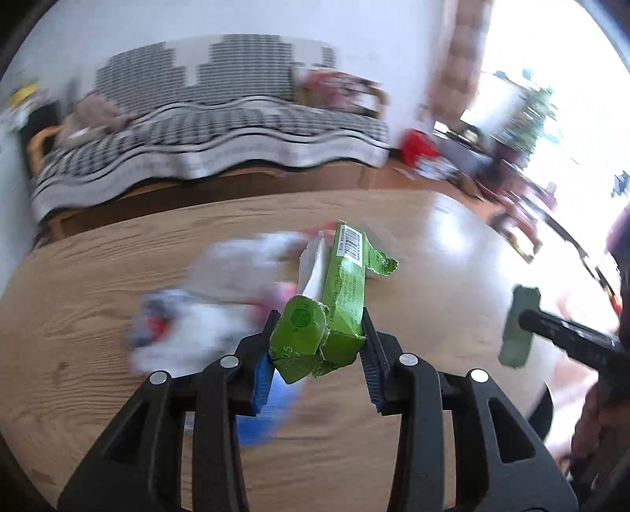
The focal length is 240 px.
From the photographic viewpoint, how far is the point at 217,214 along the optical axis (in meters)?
0.39

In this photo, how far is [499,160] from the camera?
5.735ft

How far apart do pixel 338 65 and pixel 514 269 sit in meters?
1.51

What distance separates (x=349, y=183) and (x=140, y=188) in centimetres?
97.6

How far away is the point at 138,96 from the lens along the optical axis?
2.563 feet

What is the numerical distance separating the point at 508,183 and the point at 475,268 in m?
2.25

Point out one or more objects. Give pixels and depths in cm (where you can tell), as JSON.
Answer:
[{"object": "crushed green carton", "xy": [339, 299], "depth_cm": 10.7}, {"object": "wooden table", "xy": [99, 276]}]

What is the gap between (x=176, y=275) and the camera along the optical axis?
0.922 ft

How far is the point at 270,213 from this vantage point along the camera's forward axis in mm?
406

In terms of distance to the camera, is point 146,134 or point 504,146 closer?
point 146,134

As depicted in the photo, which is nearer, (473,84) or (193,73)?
(193,73)

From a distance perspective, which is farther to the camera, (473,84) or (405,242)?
(473,84)

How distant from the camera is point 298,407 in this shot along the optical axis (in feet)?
0.63

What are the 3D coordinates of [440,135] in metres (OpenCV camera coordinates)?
(1.384, -1.336, 2.175)

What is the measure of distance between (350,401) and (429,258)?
0.28m

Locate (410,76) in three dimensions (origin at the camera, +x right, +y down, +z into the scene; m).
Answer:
(0.833, -1.587, 1.568)

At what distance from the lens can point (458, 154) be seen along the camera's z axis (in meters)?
2.09

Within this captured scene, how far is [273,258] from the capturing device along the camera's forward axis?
0.29 meters
